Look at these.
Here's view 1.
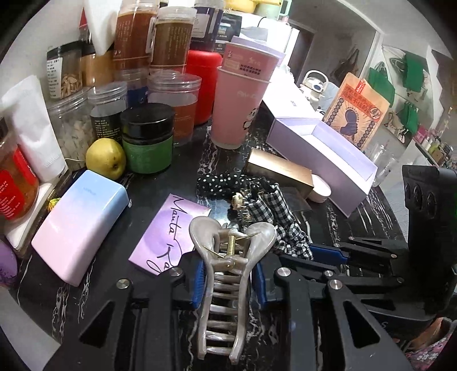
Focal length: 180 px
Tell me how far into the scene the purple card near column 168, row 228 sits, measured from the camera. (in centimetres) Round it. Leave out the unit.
16
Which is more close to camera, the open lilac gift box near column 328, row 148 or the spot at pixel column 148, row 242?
spot at pixel column 148, row 242
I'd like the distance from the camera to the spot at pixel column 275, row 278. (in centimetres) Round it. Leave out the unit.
8
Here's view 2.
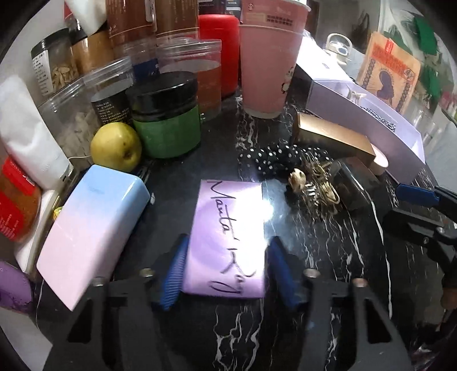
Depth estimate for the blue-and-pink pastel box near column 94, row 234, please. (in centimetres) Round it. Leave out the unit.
9
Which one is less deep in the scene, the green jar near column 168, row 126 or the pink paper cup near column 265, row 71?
green jar
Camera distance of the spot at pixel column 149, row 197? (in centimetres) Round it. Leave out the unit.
14
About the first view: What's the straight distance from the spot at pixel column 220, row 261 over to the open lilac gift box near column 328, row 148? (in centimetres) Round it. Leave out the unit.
48
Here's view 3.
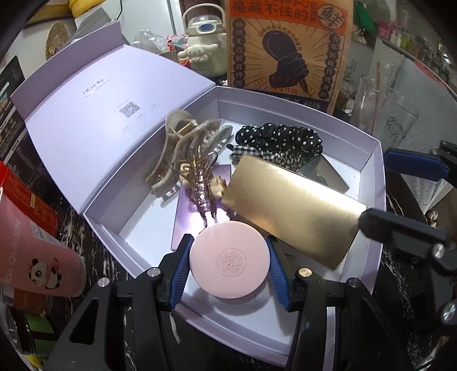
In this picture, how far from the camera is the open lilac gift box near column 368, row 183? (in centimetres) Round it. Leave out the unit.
14
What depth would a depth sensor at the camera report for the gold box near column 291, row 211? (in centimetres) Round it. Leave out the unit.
10
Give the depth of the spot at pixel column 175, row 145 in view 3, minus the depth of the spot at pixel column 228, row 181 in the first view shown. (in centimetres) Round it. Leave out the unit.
-5
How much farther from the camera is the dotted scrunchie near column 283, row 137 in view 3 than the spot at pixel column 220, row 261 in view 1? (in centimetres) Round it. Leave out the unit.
7
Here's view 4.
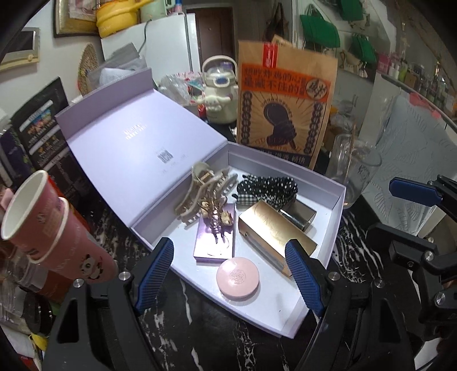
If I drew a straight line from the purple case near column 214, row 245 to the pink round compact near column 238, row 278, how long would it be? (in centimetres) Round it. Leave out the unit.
6
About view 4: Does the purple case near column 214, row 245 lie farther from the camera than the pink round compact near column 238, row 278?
yes
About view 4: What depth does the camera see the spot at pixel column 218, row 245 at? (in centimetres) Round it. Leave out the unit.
22
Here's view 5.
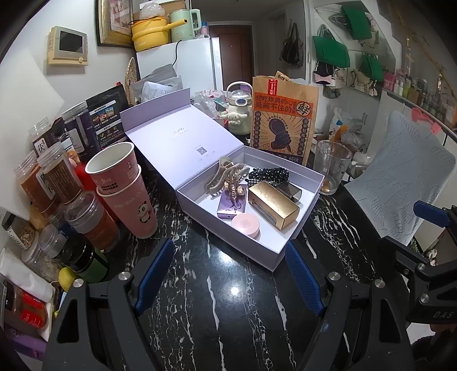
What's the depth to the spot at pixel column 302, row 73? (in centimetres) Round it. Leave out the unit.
163
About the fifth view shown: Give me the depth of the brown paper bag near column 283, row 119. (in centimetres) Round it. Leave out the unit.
37
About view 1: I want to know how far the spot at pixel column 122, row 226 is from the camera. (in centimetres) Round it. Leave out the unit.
16
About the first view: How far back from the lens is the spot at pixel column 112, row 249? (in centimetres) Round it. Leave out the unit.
14
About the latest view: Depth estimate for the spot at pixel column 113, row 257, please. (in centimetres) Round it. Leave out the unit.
28
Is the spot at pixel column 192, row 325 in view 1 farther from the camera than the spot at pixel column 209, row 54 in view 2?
no
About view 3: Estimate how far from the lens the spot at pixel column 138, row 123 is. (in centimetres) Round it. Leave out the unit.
15
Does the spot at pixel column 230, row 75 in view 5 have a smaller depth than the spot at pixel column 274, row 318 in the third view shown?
no
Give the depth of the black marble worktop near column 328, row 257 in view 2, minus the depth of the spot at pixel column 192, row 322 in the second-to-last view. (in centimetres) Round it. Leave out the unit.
-5
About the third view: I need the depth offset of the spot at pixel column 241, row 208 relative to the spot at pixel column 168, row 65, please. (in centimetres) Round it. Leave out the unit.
-7
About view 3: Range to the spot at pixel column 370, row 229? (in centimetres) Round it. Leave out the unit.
7
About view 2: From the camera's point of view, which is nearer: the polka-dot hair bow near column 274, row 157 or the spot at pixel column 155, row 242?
spot at pixel column 155, row 242
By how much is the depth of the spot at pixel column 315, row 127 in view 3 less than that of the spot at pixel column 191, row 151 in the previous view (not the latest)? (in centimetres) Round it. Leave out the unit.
9
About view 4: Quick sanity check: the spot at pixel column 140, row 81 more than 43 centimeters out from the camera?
no
